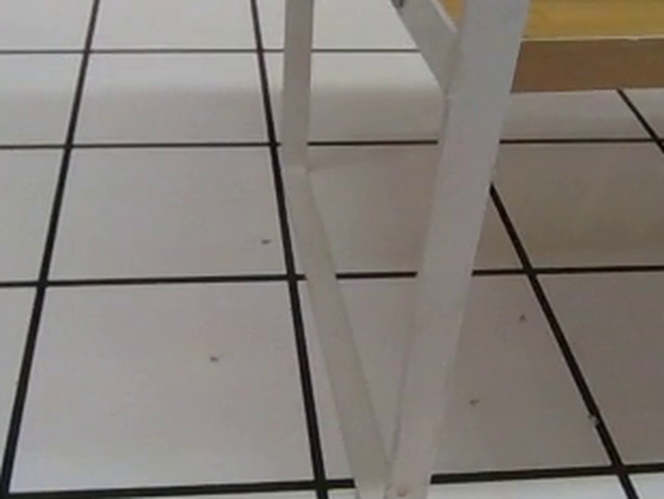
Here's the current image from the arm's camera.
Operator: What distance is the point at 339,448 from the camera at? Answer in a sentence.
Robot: I'd estimate 27.9 centimeters.
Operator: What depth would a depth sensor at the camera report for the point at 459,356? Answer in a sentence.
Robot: The point at 459,356 sits about 31.7 centimeters away.
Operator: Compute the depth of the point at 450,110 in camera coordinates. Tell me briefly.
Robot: 16.0 centimeters or so.
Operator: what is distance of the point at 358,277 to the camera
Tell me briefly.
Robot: Depth: 34.8 centimeters.
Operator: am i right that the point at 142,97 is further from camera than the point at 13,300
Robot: Yes.
